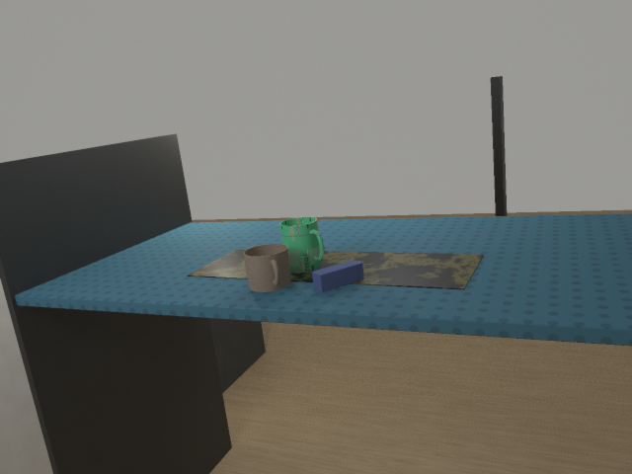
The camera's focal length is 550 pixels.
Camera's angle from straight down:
76 deg
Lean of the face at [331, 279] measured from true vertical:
0 deg
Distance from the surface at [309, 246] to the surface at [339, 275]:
6 inches
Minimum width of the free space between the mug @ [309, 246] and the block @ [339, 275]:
3 inches
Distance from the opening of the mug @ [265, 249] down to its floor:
3 inches
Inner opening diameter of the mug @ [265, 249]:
4 inches
